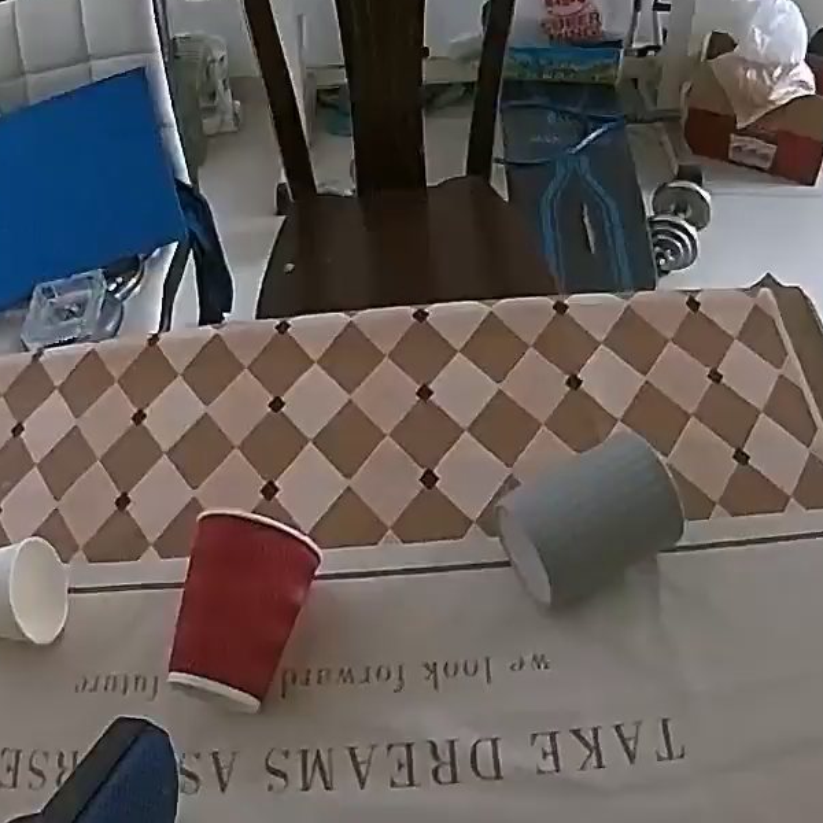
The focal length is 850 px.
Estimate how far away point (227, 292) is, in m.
1.451
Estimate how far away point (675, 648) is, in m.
0.564
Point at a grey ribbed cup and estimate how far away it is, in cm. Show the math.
Pixel: (593, 513)
Edges: (559, 466), (622, 571)
Size in pixels = √((622 − 559)² + (571 − 466)²) = 122 px
Actual size ≈ 7.9 cm
Distance from the camera = focal length × actual size / size in pixels = 850 × 7.9 / 122 = 55.0 cm
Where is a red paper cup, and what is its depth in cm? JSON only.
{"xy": [250, 569], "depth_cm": 51.0}
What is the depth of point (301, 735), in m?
0.518
